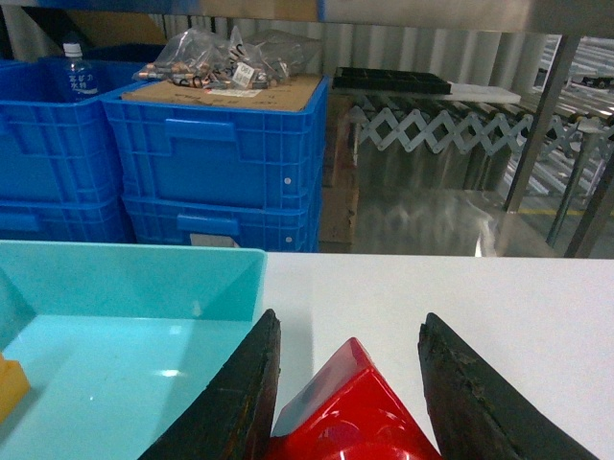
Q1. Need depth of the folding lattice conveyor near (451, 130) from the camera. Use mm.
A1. 1492 mm

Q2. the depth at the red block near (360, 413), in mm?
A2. 76 mm

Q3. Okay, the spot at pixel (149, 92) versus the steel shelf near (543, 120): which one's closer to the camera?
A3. The spot at pixel (149, 92)

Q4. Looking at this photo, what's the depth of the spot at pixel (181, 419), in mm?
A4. 66 mm

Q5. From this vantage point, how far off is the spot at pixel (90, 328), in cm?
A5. 44.3 cm

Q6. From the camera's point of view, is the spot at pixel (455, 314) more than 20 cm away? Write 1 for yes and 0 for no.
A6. 1

